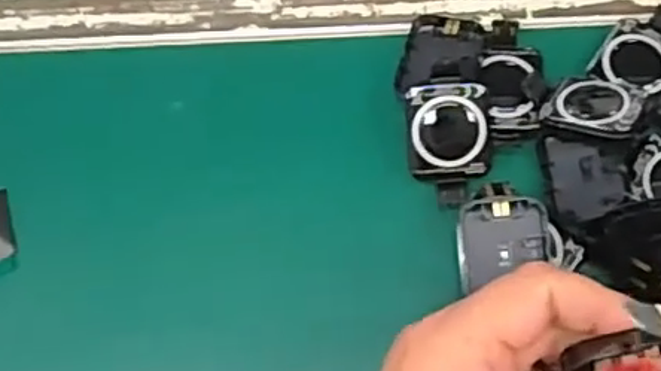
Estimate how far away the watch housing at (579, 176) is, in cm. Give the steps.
Endpoints: (572, 135), (572, 231)
Physical size ≈ 3.7 cm
Size in pixels = 231 - 135 = 96 px
Focal length ≈ 850 px
Depth = focal length * physical size / size in pixels = 850 * 3.7 / 96 = 32.8 cm
